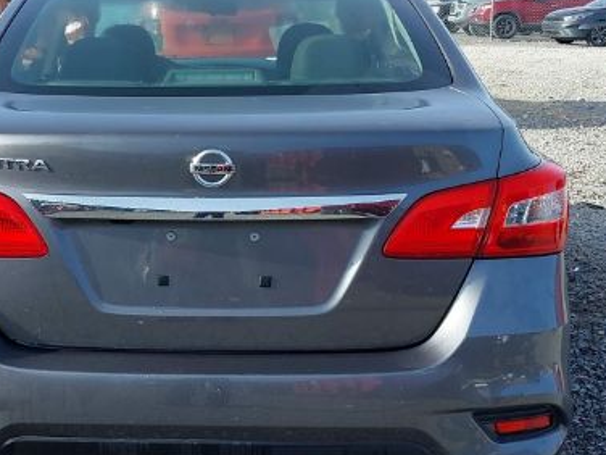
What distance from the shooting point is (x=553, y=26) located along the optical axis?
27.9 m

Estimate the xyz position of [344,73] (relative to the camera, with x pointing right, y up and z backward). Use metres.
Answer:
(0.11, 0.44, -3.04)

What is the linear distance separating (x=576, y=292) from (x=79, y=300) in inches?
138

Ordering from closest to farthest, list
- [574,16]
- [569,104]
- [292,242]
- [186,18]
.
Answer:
[292,242]
[186,18]
[569,104]
[574,16]

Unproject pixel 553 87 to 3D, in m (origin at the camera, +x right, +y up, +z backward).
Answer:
(3.75, 2.11, -16.33)

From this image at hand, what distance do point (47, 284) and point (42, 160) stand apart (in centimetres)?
29

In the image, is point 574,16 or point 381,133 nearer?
point 381,133

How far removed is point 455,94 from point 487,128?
0.33m

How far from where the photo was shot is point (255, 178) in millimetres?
2383

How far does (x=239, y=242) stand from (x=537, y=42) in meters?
28.3

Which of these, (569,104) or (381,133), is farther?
(569,104)

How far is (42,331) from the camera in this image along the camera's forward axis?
2.44 metres

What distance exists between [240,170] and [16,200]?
0.53 meters

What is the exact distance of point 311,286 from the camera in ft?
8.01

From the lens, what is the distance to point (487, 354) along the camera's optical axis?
2501 mm

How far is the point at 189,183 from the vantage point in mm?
2381

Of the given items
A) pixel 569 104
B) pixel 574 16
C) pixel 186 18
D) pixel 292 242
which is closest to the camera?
pixel 292 242

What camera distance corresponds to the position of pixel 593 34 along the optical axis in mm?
27103

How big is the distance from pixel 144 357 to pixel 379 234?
0.62m

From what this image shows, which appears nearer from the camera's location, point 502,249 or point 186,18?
point 502,249

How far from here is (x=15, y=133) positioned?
7.98 feet

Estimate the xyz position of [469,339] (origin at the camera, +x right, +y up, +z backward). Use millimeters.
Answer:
(384, -261, -2492)

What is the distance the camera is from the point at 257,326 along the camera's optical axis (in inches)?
96.4
